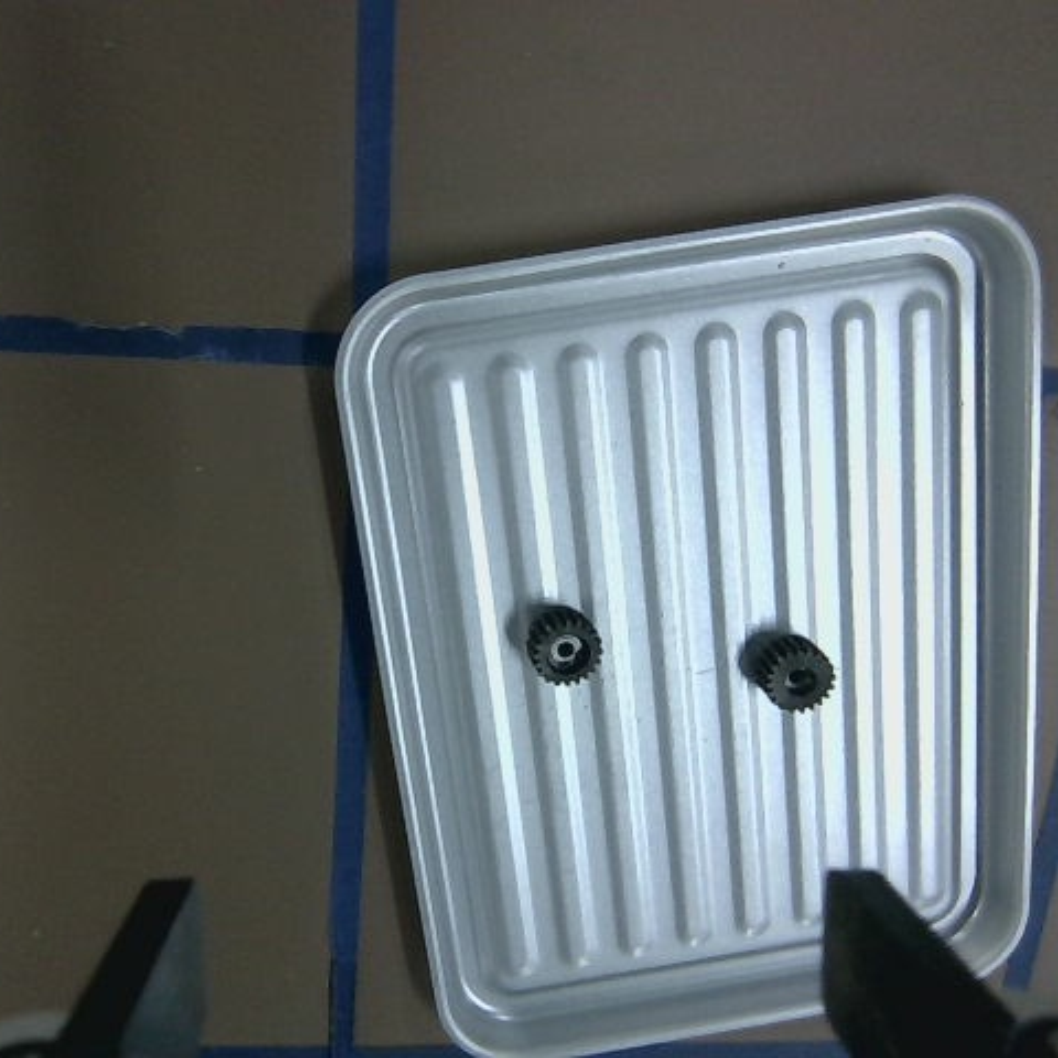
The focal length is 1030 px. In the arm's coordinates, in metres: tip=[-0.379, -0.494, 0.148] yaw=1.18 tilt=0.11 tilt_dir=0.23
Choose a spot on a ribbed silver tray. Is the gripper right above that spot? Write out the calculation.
Ribbed silver tray: pixel (713, 439)
Where the gripper would land: (438, 621)
Error right in the image ≈ 0.081 m
Error up in the image ≈ 0.053 m
Image right, in the arm's axes = (cos(yaw), sin(yaw)) = (cos(1.18), sin(1.18)) = (0.381, 0.925)
Image up, in the arm's axes = (-sin(yaw), cos(yaw)) = (-0.925, 0.381)
Move = error right × image right + error up × image up = 0.081 × (0.381, 0.925) + 0.053 × (-0.925, 0.381) = (-0.018, 0.095) m
New position = tip + move = (-0.379, -0.494) + (-0.018, 0.095) = (-0.397, -0.399) m
Length of the move = √((-0.018)² + 0.095²) = 0.097 m
Lined up (within 0.02 m)? 0.097 ≥ 0.02, so no
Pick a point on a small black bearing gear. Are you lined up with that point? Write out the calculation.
Small black bearing gear: pixel (565, 644)
Where the gripper would land: (438, 621)
Error right in the image ≈ 0.038 m
Error up in the image ≈ -0.008 m
Image right, in the arm's axes = (cos(yaw), sin(yaw)) = (cos(1.18), sin(1.18)) = (0.381, 0.925)
Image up, in the arm's axes = (-sin(yaw), cos(yaw)) = (-0.925, 0.381)
Move = error right × image right + error up × image up = 0.038 × (0.381, 0.925) + (-0.008) × (-0.925, 0.381) = (0.022, 0.032) m
New position = tip + move = (-0.379, -0.494) + (0.022, 0.032) = (-0.357, -0.462) m
Length of the move = √(0.022² + 0.032²) = 0.039 m
Lined up (within 0.02 m)? 0.039 ≥ 0.02, so no
